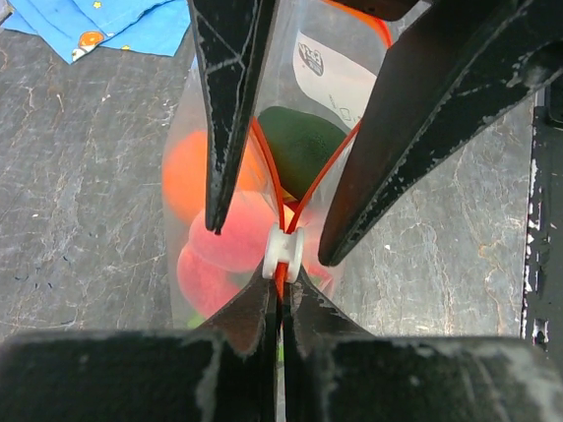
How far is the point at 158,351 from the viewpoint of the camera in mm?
34

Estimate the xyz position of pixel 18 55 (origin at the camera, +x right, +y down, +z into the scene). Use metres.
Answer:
(-0.351, -0.208, 0.511)

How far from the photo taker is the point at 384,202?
9.7cm

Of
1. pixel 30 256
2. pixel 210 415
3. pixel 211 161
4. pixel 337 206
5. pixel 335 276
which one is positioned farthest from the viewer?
pixel 30 256

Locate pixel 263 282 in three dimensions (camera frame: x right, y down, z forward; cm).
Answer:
(-0.5, 2.1, 11.1)

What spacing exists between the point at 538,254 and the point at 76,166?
479 mm

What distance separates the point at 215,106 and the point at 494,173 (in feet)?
1.277

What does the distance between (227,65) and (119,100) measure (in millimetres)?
442

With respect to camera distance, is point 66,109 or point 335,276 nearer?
point 335,276

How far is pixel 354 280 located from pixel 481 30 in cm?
30.3

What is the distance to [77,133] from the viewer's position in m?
0.444

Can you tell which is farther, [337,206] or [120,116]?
[120,116]

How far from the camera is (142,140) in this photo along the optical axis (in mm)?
435

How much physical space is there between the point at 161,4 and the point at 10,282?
1.345 ft

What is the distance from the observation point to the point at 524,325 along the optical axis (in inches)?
12.74

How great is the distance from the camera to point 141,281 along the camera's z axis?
1.175 ft

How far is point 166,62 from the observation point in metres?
0.491

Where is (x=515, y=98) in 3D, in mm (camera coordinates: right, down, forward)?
(43, -21, 70)

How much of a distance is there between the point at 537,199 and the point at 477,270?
0.106 m

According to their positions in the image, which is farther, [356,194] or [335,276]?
[335,276]

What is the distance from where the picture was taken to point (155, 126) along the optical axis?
0.444 m

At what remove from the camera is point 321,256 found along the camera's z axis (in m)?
0.121

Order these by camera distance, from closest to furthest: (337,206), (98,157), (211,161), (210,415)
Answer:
(210,415) < (211,161) < (337,206) < (98,157)
